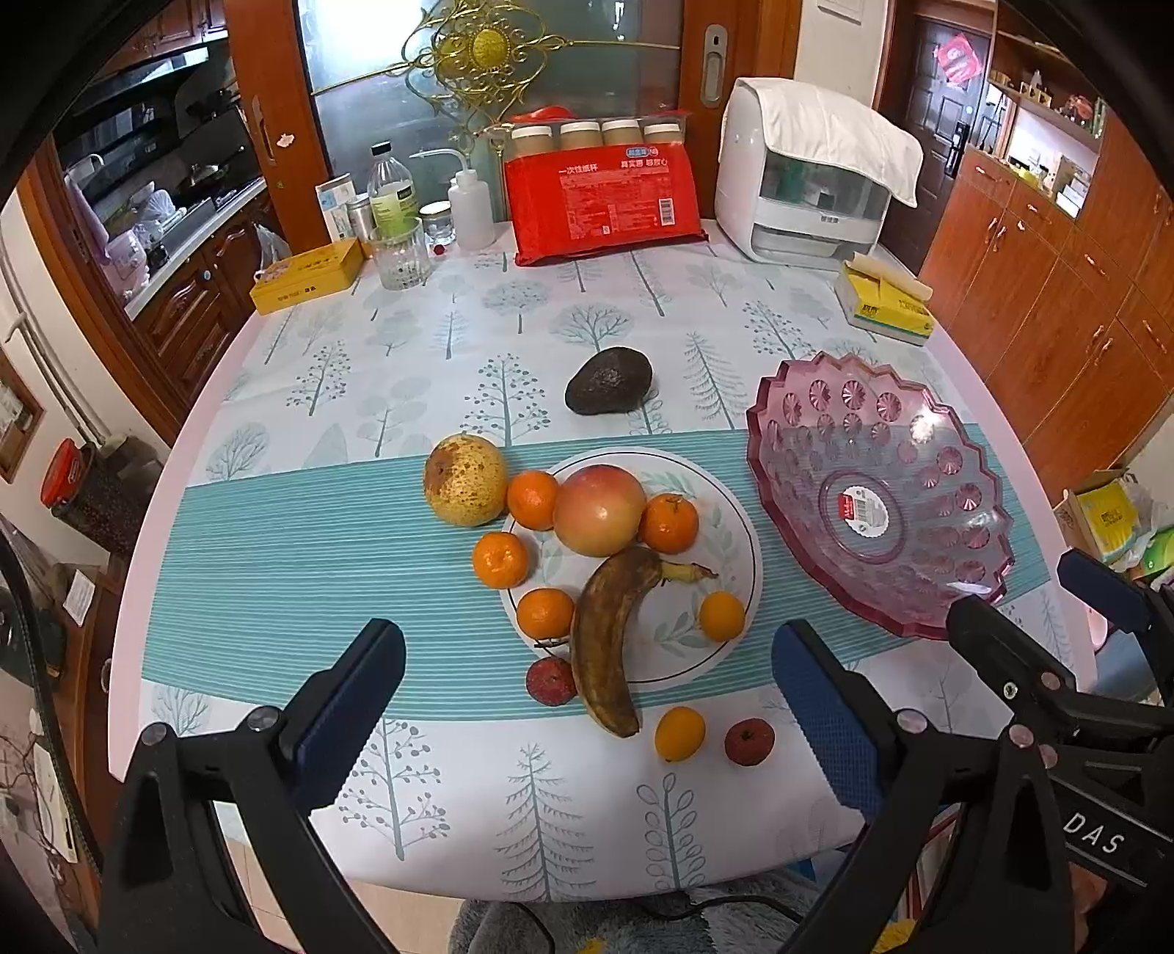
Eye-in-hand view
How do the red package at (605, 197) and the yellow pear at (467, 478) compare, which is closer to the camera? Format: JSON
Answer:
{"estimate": "yellow pear"}
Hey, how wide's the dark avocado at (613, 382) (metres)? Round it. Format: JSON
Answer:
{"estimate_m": 0.08}
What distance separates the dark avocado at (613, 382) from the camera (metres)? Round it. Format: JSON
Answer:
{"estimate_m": 0.38}
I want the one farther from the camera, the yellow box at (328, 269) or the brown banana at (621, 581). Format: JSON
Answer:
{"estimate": "yellow box"}
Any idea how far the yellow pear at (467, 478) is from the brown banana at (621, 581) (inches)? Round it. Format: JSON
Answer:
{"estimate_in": 5}
